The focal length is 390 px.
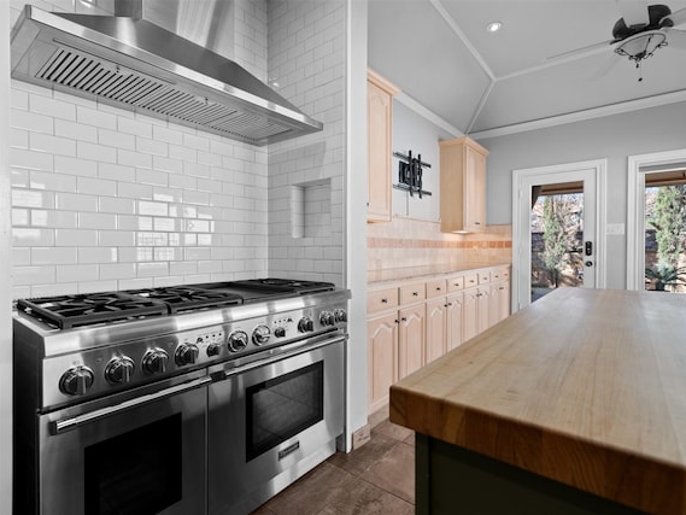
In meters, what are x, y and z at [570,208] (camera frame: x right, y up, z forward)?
(2.74, 0.59, 4.58)

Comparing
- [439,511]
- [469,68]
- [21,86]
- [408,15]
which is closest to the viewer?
[439,511]

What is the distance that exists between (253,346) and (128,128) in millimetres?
1229

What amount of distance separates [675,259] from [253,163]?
5.59 metres

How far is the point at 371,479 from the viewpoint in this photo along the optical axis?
1.91m

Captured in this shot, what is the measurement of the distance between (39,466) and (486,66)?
447 centimetres

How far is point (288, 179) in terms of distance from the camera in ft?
7.97

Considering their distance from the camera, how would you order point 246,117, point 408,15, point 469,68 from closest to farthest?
point 246,117 → point 408,15 → point 469,68

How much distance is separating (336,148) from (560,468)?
6.39 feet

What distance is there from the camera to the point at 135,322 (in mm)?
1263

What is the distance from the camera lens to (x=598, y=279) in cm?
431

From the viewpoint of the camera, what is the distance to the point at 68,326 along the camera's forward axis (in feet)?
3.74

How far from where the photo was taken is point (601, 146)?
4316 millimetres

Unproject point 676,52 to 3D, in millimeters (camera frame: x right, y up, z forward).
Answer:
(3135, 1923, 3546)

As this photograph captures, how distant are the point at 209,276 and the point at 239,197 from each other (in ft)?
1.71

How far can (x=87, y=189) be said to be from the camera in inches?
69.6

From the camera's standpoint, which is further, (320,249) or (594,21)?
(594,21)

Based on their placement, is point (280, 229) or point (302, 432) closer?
point (302, 432)

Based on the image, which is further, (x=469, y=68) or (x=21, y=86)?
(x=469, y=68)

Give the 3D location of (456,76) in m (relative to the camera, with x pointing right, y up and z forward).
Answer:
(1.16, 1.85, 3.93)

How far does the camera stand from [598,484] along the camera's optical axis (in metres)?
0.41

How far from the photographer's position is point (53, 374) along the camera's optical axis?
1102mm

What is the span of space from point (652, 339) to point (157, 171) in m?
2.11
